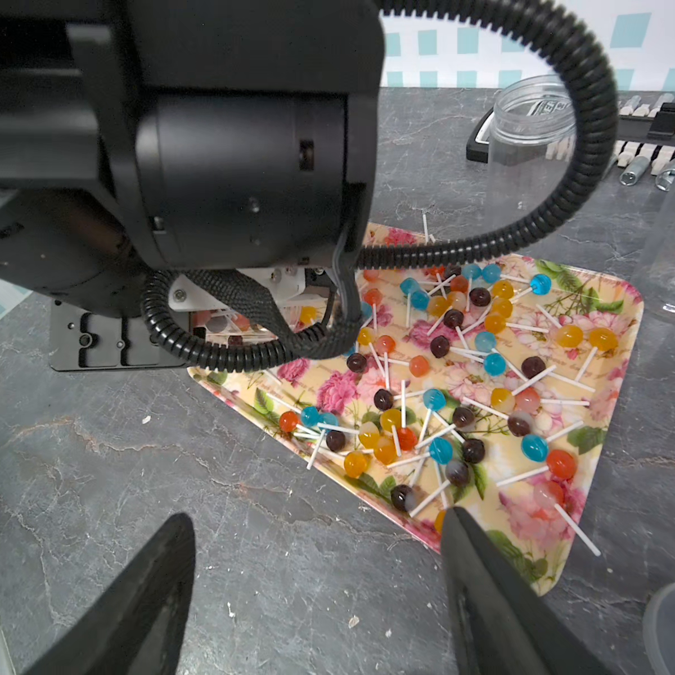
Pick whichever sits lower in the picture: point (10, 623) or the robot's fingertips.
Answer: point (10, 623)
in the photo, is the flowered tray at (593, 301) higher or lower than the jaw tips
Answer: higher
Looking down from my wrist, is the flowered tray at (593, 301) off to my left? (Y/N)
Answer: N
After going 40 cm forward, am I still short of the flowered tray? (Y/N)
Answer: N
